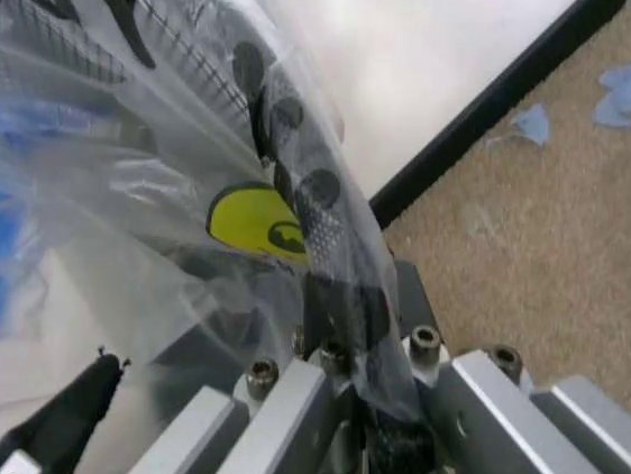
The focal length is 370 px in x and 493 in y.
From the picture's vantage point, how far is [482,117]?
0.507 m

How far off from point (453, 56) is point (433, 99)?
4.3 cm

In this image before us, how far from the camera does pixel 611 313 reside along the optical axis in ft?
1.159

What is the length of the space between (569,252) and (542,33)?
0.240 m

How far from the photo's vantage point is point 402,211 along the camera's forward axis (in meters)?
0.546

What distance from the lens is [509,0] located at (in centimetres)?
45.1

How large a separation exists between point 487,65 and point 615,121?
155mm

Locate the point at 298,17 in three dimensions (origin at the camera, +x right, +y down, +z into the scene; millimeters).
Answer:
(-17, -166, 370)

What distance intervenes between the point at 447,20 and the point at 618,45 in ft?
0.764

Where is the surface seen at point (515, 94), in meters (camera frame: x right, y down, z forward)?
(0.281, -0.149, 0.509)

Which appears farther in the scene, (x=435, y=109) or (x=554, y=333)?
(x=435, y=109)

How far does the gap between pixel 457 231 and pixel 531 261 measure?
0.095 m

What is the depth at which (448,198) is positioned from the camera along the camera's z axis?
0.512 m

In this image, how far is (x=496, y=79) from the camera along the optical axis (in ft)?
1.628

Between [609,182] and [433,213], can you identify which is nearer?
[609,182]

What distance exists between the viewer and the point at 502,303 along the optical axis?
416 mm

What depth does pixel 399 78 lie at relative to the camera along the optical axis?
0.442 meters

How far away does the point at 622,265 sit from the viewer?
1.196ft

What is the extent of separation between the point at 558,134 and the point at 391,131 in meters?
0.213

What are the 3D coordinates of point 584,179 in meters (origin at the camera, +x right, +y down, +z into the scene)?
(0.314, -0.051, 0.420)

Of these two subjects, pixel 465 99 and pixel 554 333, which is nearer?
pixel 554 333
